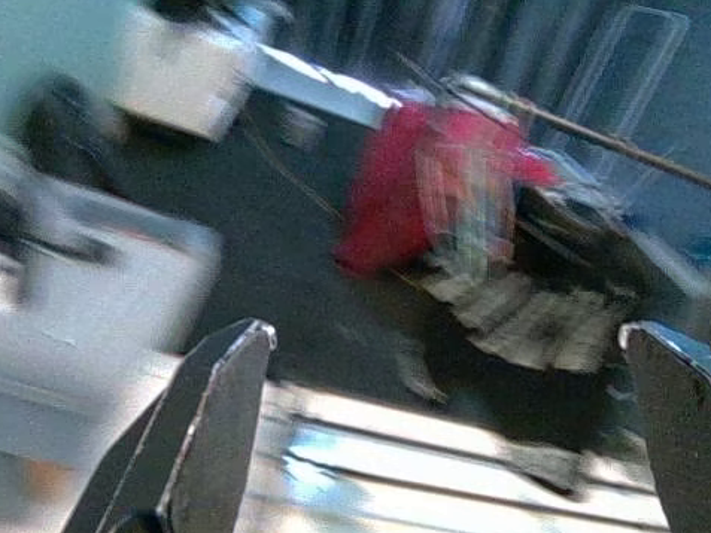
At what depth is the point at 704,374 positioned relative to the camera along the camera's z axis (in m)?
0.083

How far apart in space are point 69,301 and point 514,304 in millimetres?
695

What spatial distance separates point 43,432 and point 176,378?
2.969 ft

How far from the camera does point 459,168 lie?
2.982 ft

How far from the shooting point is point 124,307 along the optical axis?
93.7cm

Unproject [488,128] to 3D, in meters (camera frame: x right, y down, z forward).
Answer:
(0.203, -0.210, 0.908)

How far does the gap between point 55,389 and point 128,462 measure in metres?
0.852

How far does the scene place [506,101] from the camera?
0.896 metres

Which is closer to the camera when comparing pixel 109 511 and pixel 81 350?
pixel 109 511

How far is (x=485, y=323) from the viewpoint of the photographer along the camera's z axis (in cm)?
104.4

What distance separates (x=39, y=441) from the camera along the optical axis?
2.875ft

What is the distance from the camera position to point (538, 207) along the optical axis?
989mm

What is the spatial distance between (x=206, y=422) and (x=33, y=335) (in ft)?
2.860

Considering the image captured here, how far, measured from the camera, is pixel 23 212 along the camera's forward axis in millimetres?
989

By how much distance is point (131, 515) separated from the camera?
0.222 feet

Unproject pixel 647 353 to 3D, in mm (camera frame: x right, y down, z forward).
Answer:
(49, 15, 98)

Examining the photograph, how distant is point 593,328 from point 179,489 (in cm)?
97.7

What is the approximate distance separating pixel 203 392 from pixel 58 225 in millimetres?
1059

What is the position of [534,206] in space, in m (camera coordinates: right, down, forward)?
(0.300, -0.101, 0.993)
